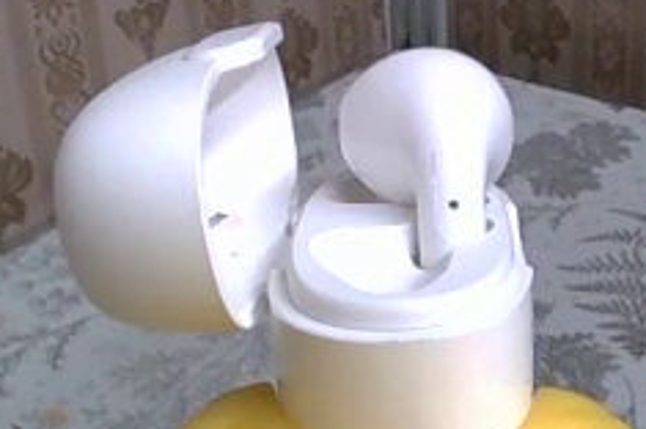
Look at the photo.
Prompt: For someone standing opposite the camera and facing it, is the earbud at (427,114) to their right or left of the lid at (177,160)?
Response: left

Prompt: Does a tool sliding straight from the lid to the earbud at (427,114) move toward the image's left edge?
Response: no

